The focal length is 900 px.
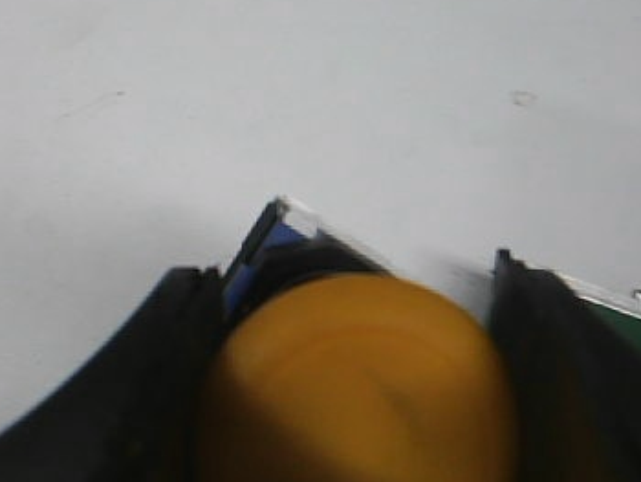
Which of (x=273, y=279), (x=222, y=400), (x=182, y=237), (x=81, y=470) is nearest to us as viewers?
(x=81, y=470)

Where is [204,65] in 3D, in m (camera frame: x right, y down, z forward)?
(-0.043, -0.064, 0.326)

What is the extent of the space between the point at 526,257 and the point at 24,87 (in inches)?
7.52

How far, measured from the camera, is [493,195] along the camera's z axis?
0.333m

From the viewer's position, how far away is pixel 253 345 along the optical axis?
0.356ft

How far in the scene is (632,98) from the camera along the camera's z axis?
34.2 cm

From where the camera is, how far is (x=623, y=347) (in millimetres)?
98

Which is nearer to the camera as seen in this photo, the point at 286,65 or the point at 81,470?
the point at 81,470

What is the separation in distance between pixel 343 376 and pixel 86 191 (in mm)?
232

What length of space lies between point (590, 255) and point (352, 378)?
250 millimetres

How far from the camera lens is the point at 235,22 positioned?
0.328 meters

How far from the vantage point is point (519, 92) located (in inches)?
13.29

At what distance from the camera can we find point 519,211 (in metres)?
0.334

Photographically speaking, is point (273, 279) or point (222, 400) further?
point (273, 279)

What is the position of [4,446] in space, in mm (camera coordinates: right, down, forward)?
(-27, 17, 81)

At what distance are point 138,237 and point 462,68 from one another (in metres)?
0.135

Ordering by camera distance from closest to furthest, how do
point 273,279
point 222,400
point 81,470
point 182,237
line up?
1. point 81,470
2. point 222,400
3. point 273,279
4. point 182,237

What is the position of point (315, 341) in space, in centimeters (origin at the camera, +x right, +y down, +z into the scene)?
(0.0, 1.2, 10.7)

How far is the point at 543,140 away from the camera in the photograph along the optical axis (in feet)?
1.106

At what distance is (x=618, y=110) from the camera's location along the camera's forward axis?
0.341m

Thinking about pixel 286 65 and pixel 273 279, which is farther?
pixel 286 65
